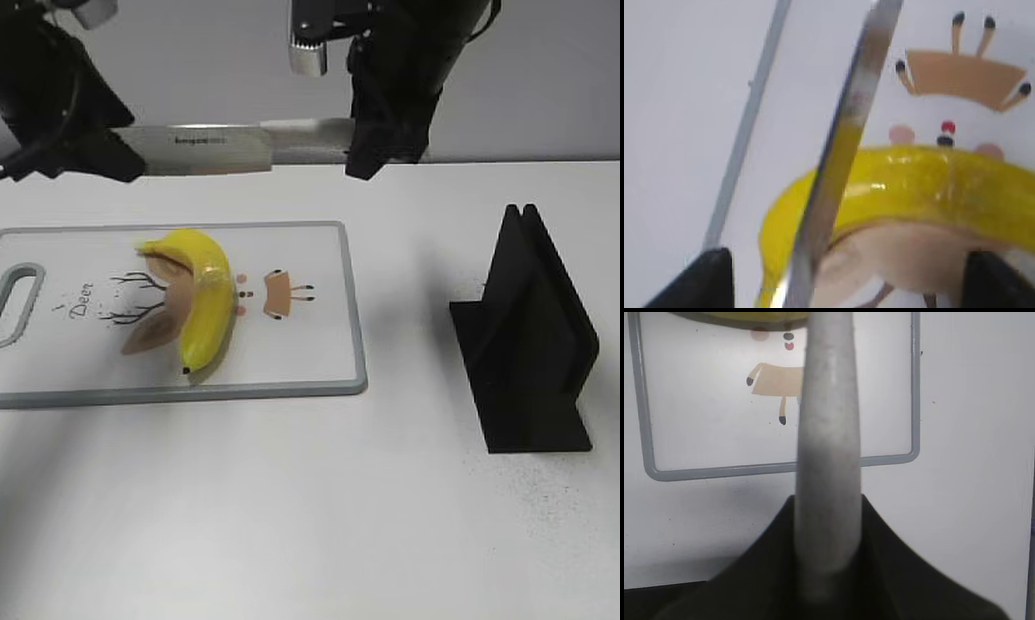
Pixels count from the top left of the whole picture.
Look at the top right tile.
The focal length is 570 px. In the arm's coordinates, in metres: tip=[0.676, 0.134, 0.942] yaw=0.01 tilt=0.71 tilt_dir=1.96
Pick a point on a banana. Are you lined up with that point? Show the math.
Banana: at (1019, 209)
Where the gripper would land if lowered vertically: (945, 306)
Offset right in the image ≈ 0.035 m
Offset up in the image ≈ 0.039 m
Image right, in the arm's axes = (cos(yaw), sin(yaw)) = (cos(0.01), sin(0.01)) = (1.000, 0.010)
Image up, in the arm's axes = (-sin(yaw), cos(yaw)) = (-0.010, 1.000)
Move = offset right × image right + offset up × image up = 0.035 × (1.000, 0.010) + 0.039 × (-0.010, 1.000) = (0.035, 0.039) m
Goal = tip + move = (0.676, 0.134) + (0.035, 0.039) = (0.711, 0.173) m
Length of the move = √(0.035² + 0.039²) = 0.052 m
Lined up (within 0.02 m)? 0.052 ≥ 0.02, so no
